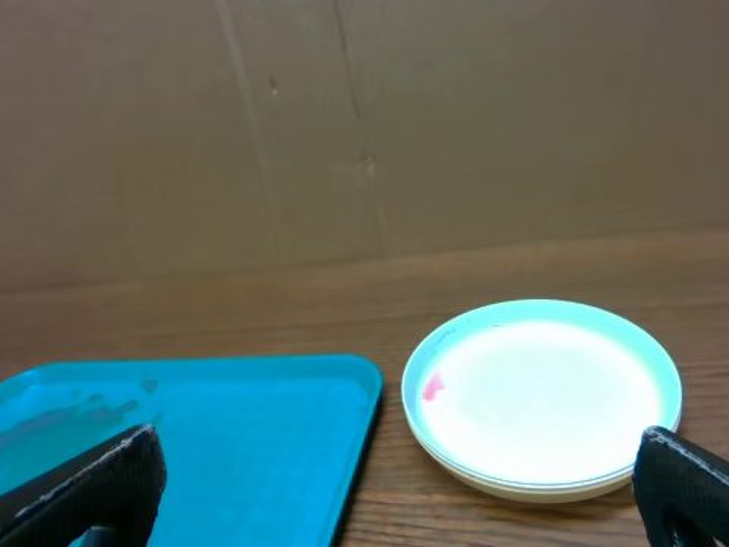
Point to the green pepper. not in the image
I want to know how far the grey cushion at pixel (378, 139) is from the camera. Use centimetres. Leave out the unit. not found
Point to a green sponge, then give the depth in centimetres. not in frame
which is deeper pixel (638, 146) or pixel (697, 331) pixel (638, 146)
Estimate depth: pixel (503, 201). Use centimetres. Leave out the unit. 57.9
